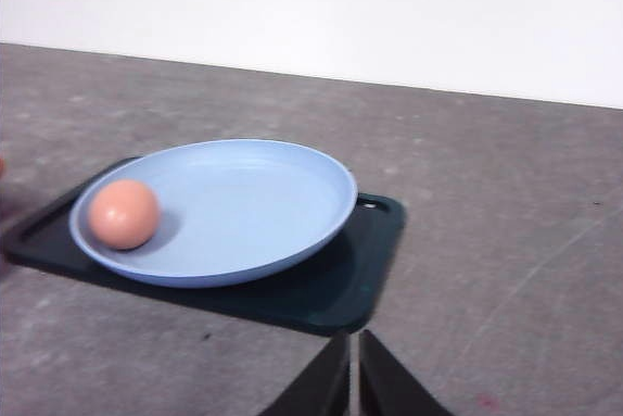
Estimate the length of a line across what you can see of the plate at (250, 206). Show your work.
Real span ~ 19.0 cm
Edge pixels: (70, 231), (356, 195)
Apparent span = sqrt((356 - 70)**2 + (231 - 195)**2) = 288 px
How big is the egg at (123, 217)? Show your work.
Real span ~ 5.0 cm
Edge pixels: (123, 179), (123, 249)
Apparent span = 249 - 179 = 70 px
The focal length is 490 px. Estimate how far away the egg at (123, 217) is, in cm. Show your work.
Depth = focal length * real span / apparent span = 490 * 5.0 / 70 = 35.0 cm
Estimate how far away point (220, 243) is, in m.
0.353
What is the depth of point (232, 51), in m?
0.757
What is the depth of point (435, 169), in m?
0.487
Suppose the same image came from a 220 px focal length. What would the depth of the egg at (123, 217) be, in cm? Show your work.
Depth = focal length * real span / apparent span = 220 * 5.0 / 70 = 15.7 cm
